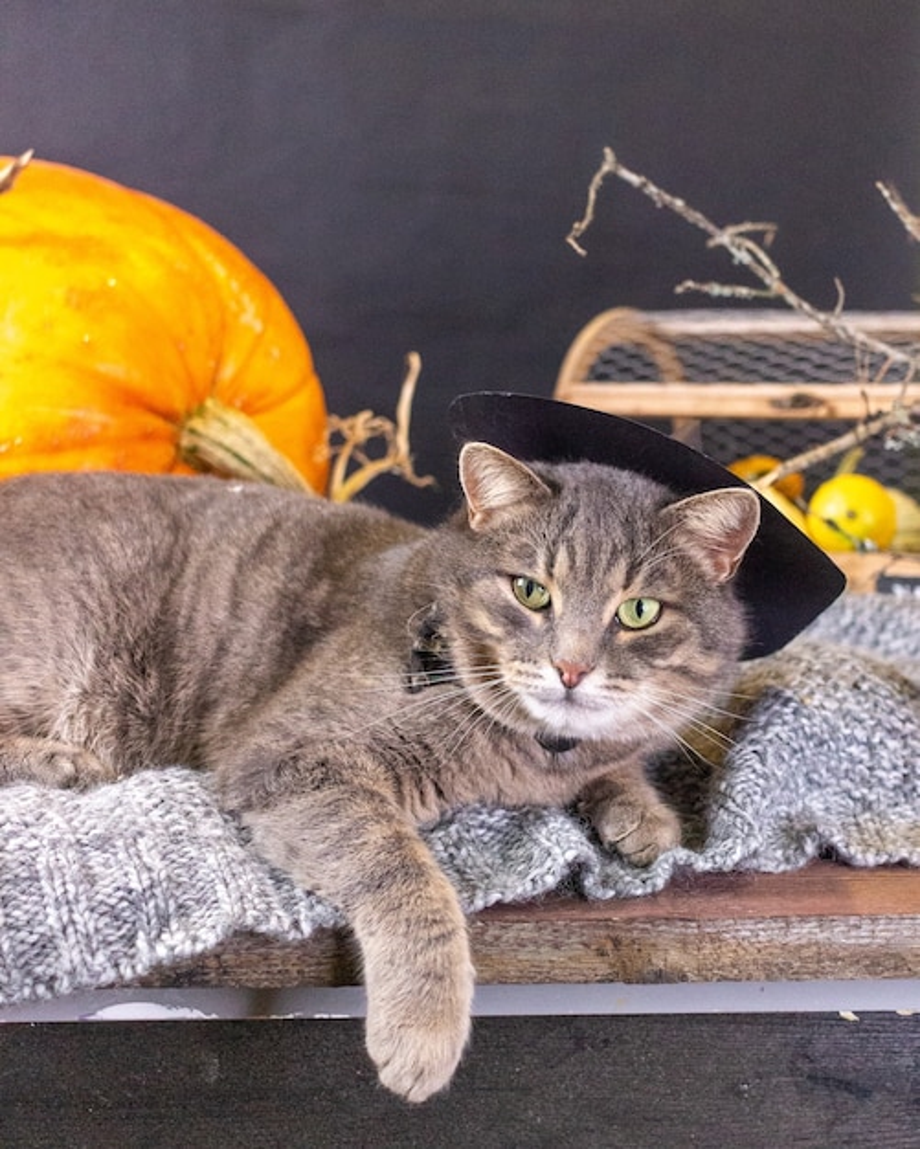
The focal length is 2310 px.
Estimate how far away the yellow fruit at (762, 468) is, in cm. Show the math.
Endpoints: (729, 464), (803, 497)
Physical size ≈ 4.1 cm
Apparent size = √((803 - 729)² + (497 - 464)²) = 81 px
Depth = focal length × physical size / apparent size = 2310 × 4.1 / 81 = 116.9 cm
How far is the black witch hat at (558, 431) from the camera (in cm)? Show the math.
Endpoints: (472, 393), (798, 636)
Physical size ≈ 14.5 cm
Apparent size = √((798 - 472)² + (636 - 393)²) = 407 px
Depth = focal length × physical size / apparent size = 2310 × 14.5 / 407 = 82.3 cm
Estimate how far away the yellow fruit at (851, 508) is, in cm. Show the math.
Endpoints: (805, 513), (896, 513)
Physical size ≈ 4.4 cm
Apparent size = 896 - 805 = 91 px
Depth = focal length × physical size / apparent size = 2310 × 4.4 / 91 = 111.7 cm
